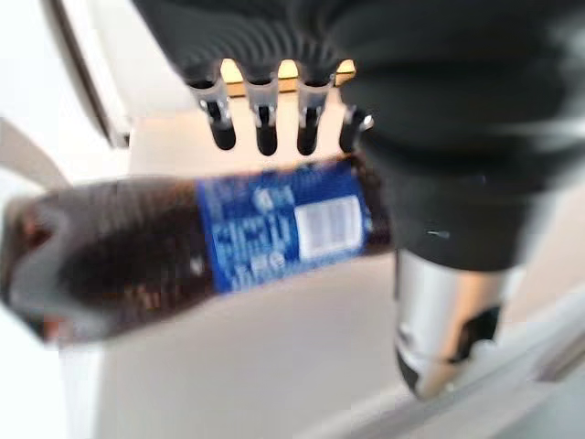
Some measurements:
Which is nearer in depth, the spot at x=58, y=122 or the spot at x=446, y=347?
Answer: the spot at x=446, y=347
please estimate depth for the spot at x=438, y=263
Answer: 0.068 metres
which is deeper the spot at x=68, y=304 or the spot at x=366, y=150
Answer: the spot at x=68, y=304
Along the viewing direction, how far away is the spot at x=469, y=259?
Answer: 0.064 metres
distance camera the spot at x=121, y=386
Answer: 0.155 metres
